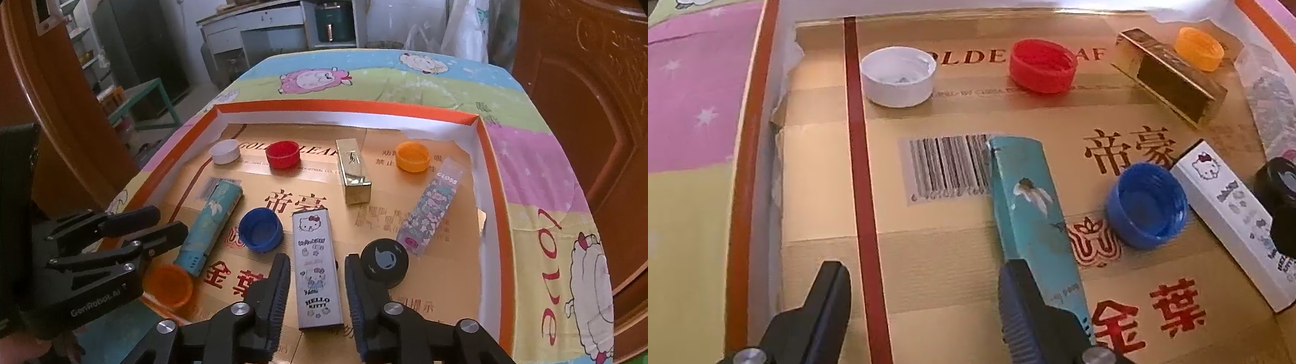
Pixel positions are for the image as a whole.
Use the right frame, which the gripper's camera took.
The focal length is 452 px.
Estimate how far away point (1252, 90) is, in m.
0.199
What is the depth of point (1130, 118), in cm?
18.6
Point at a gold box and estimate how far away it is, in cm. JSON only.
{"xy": [1169, 77], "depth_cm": 18.6}
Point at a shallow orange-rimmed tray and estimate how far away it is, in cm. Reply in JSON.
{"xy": [756, 113], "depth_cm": 15.5}
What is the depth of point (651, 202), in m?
0.152
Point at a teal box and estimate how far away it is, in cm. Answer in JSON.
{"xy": [1031, 212], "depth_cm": 13.9}
